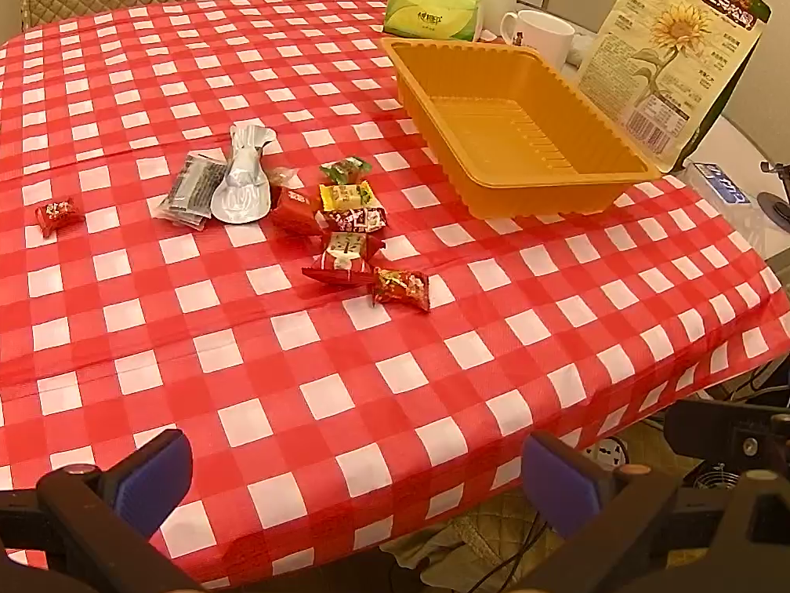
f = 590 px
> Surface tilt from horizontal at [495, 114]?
Roughly 2 deg.
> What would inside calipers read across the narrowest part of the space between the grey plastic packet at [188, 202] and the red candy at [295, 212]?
Roughly 51 mm.
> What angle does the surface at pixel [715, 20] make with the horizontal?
Roughly 71 deg.
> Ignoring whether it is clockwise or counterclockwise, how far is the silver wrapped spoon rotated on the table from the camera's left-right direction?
Roughly 83 deg.
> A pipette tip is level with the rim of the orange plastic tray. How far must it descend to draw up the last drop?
Roughly 64 mm.
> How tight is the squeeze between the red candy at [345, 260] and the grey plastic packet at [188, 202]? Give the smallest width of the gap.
Roughly 97 mm.
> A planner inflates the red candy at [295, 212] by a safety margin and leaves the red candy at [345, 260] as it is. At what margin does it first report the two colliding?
Roughly 25 mm.
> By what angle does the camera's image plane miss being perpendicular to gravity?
Roughly 44 deg.
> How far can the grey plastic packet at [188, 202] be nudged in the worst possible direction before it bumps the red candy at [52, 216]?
Roughly 63 mm.
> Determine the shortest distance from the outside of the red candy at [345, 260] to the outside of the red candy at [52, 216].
Roughly 196 mm.
